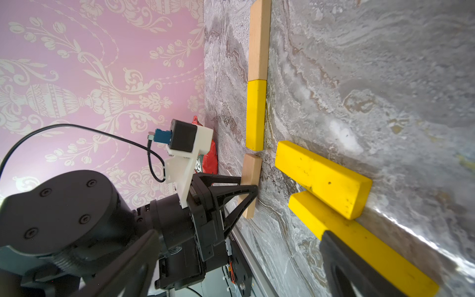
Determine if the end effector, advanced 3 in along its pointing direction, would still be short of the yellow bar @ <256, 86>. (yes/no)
Yes.
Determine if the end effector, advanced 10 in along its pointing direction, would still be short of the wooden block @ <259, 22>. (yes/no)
No.
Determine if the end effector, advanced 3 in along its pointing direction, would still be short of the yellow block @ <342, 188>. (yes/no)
No.
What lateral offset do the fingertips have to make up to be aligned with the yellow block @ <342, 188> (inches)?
right by 3.0
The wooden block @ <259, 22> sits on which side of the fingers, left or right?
right
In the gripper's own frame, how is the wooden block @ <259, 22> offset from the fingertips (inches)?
right by 1.0, up by 4.8 and forward by 7.3
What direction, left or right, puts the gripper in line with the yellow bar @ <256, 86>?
right
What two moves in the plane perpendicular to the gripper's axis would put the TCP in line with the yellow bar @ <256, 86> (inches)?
right by 0.9 and up by 2.2
